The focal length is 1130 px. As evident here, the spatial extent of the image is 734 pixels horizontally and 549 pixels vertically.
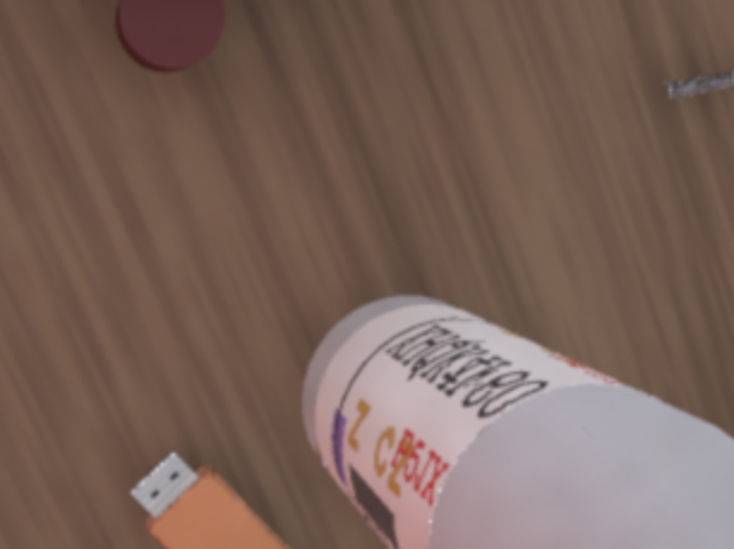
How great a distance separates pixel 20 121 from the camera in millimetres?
249

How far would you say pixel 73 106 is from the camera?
0.252m

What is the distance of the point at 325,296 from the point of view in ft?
0.896

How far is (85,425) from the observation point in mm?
262

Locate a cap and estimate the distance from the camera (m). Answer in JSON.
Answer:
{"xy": [169, 15], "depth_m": 0.236}

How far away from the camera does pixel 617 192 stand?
0.290 metres

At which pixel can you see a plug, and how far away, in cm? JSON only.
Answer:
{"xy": [217, 535], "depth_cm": 26.5}

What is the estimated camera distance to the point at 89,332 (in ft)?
0.850

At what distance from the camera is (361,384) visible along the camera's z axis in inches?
9.26
